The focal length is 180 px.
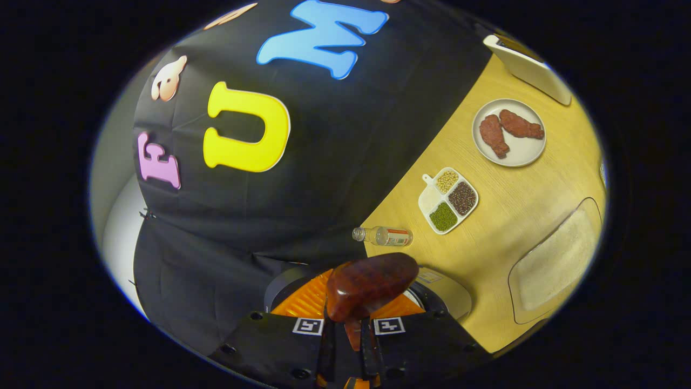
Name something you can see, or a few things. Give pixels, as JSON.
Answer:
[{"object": "wooden table", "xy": [502, 216]}]

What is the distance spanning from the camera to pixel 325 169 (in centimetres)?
63.1

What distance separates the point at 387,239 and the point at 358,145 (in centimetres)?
36.2

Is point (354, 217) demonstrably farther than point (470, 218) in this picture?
Yes

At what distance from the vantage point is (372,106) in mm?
472

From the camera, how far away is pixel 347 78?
0.395m

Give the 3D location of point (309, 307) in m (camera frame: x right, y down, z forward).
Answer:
(-0.021, 0.071, 0.080)

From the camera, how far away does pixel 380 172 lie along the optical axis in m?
0.656

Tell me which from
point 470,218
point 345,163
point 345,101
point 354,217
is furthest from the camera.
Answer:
point 354,217

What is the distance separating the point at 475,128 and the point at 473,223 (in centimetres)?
28.1

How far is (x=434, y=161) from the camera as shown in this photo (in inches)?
19.74

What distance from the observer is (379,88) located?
1.394 ft

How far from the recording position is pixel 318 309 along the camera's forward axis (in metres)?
0.080

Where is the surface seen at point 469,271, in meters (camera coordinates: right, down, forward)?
(0.300, 0.198, 0.304)

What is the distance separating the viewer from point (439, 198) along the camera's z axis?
0.440 metres

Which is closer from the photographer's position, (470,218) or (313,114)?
(470,218)

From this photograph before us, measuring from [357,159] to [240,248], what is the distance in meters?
0.903

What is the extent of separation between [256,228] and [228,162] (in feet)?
1.459
